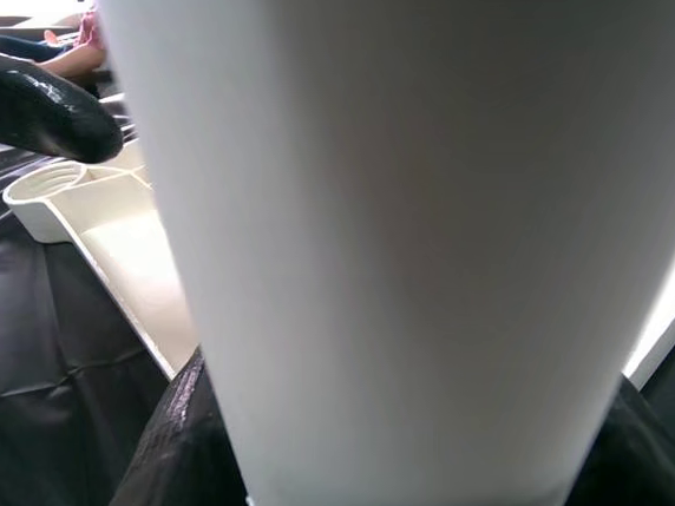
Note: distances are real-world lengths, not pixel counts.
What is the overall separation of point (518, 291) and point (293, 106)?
0.094 feet

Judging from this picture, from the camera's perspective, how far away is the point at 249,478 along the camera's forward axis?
6.2 centimetres

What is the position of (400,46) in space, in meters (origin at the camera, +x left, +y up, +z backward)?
(-0.005, 0.017, -0.040)

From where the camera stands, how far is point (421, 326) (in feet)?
0.165

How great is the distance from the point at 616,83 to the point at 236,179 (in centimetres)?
3.5

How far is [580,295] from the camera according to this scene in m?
0.049

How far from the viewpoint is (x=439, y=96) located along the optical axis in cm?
4.1

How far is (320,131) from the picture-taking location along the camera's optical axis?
0.142ft

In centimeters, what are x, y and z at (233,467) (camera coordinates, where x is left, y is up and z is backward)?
(1.4, -2.8, -6.2)

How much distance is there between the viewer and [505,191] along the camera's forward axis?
4.4 cm

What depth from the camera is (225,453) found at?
2.42 inches

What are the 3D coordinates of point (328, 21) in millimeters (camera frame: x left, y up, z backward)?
(1, 19, -39)

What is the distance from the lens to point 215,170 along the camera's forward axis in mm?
48

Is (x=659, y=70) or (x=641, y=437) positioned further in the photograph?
(x=641, y=437)

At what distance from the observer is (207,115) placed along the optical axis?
45 mm

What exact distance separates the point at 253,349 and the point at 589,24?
4.6cm

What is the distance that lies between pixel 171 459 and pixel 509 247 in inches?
1.81
